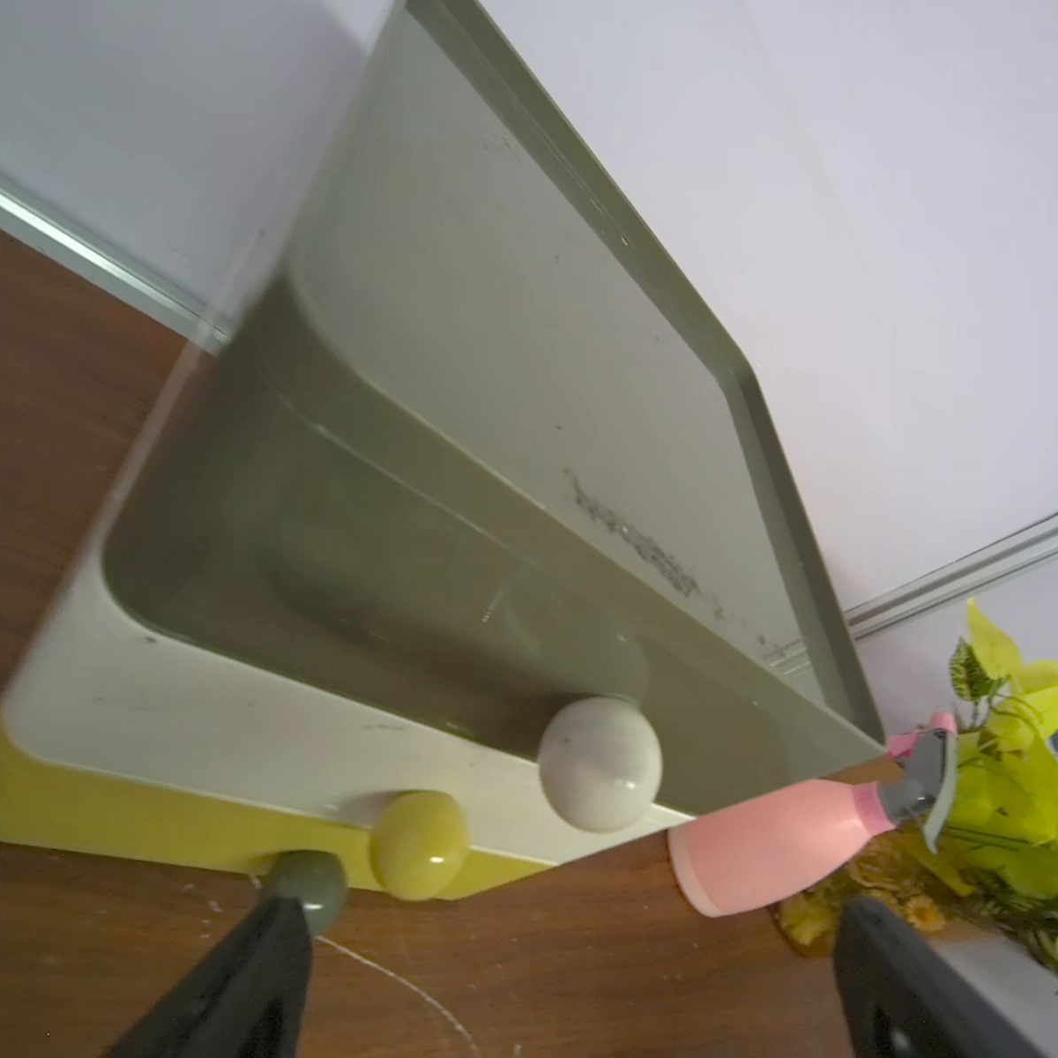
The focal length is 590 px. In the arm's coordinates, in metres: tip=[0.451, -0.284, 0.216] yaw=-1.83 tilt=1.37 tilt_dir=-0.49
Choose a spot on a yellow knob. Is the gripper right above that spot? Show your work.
Yellow knob: at (419, 843)
Spot straight below the gripper: below the picture
Gap right in the picture ≈ 0.015 m
Gap up in the picture ≈ 0.037 m
Picture right, in the arm's axes = (cos(yaw), sin(yaw)) = (cos(-1.83), sin(-1.83)) = (-0.256, -0.967)
Picture up, in the arm's axes = (-sin(yaw), cos(yaw)) = (0.967, -0.256)
Move = gap right × picture right + gap up × picture up = 0.015 × (-0.256, -0.967) + 0.037 × (0.967, -0.256) = (0.032, -0.024) m
Goal = tip + move = (0.451, -0.284) + (0.032, -0.024) = (0.483, -0.308) m
Distance to move = √(0.032² + (-0.024)²) = 0.040 m
Lined up (within 0.02 m)? 0.040 ≥ 0.02, so no
